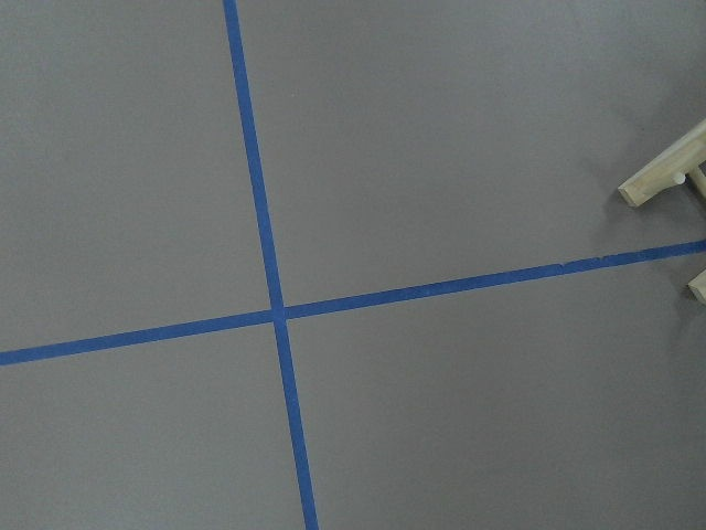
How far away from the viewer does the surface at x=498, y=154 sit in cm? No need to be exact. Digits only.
42
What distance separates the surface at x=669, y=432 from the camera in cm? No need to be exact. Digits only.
43
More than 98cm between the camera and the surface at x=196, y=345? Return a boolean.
False
